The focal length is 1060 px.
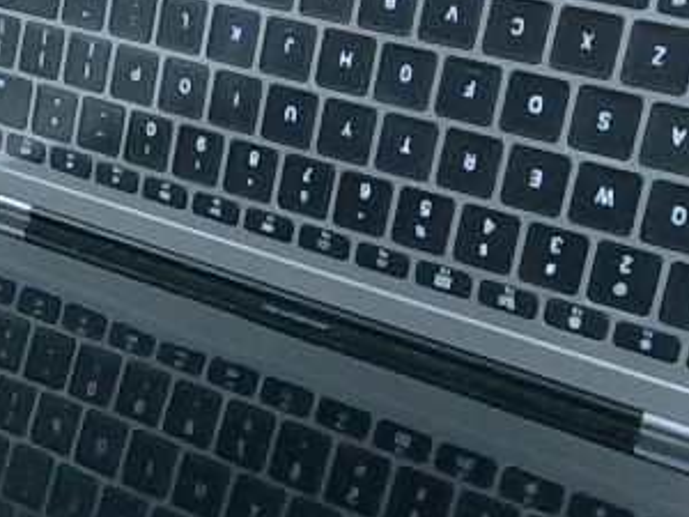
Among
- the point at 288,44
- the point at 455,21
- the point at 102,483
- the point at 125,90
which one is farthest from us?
the point at 125,90

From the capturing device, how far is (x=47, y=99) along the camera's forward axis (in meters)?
0.349

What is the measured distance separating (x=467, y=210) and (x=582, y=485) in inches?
3.16

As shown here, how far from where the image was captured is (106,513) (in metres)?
0.215

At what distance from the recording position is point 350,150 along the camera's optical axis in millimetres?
300

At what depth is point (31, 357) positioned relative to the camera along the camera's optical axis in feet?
0.888

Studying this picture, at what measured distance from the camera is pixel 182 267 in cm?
33.2

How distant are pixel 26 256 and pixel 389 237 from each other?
0.116 metres

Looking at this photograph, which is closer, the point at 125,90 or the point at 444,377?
the point at 444,377

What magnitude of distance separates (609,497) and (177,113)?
0.561 feet

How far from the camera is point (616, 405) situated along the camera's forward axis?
0.272m

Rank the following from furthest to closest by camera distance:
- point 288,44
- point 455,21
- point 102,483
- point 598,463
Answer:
point 288,44
point 455,21
point 598,463
point 102,483

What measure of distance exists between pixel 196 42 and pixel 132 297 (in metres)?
0.078

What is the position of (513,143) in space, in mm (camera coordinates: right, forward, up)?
(45, 278, 30)

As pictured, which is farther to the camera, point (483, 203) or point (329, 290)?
point (329, 290)

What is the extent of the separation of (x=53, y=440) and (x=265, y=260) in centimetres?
9.6

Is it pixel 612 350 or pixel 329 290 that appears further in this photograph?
pixel 329 290

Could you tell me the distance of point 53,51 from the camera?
346 mm

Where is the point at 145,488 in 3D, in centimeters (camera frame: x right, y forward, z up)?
(-4.1, 22.4, -4.7)

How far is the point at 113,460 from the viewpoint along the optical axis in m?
0.233

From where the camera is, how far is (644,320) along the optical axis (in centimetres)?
26.6

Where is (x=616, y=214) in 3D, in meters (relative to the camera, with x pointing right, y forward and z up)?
(0.069, 0.266, 0.011)

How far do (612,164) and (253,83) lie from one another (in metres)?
0.109
